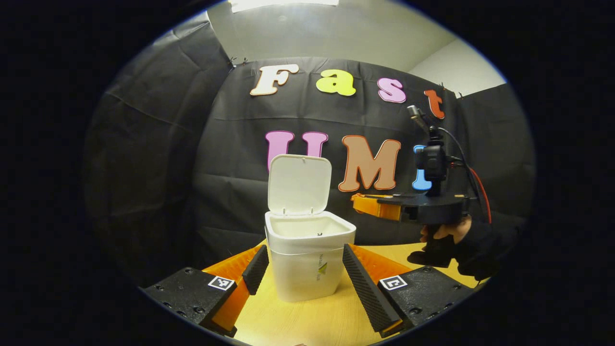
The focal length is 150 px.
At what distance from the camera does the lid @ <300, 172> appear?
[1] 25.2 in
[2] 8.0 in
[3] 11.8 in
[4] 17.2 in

4

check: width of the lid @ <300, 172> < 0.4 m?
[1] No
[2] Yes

2

